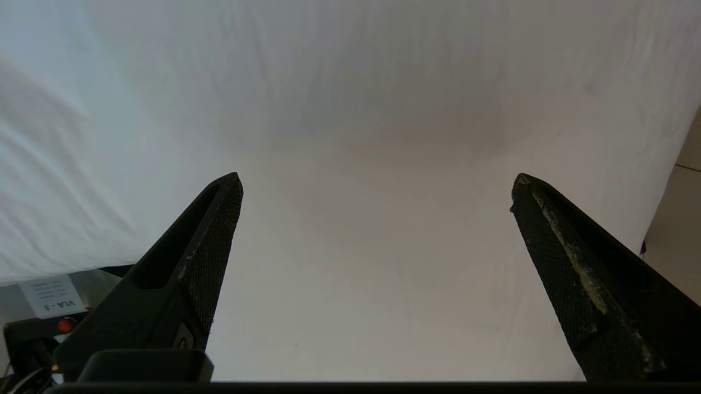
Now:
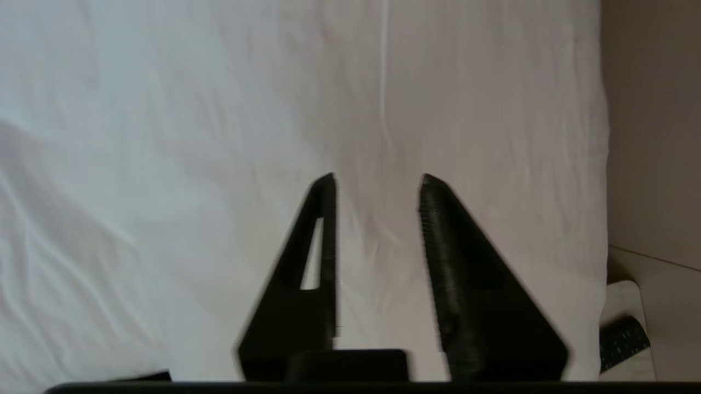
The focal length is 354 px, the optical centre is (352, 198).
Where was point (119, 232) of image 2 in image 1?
[81, 109]
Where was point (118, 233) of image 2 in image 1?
[80, 110]
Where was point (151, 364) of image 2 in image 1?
[137, 253]
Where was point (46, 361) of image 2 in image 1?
[23, 247]
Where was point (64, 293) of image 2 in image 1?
[27, 177]
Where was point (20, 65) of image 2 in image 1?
out of view
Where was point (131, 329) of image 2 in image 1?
[111, 218]
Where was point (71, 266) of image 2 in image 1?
[30, 146]
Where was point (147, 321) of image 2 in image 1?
[127, 210]
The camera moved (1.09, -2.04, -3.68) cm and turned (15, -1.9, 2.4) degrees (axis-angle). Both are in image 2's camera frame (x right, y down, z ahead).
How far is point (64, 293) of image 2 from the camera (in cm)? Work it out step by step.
Same point in image 1: (27, 177)
Lens distortion: small
Corrected for the turn = (27, 177) rotated by (-15, 1.9, -2.4) degrees = (42, 283)
Disparity in x = 42 - 64 = -22 px
Pixels from centre = 42 - 352 = -310 px
Depth = (focal length * move right - pixels from centre * move ahead) / disparity = (354 * 1.09 - (-310) * (-3.68)) / (-22) = (385.86 - 1140.8) / (-22) = -754.94 / (-22) = 34.3 cm
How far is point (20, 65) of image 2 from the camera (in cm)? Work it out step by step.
Same point in image 1: out of view, so can't triangulate
Estimated depth ≈ 32.9 cm
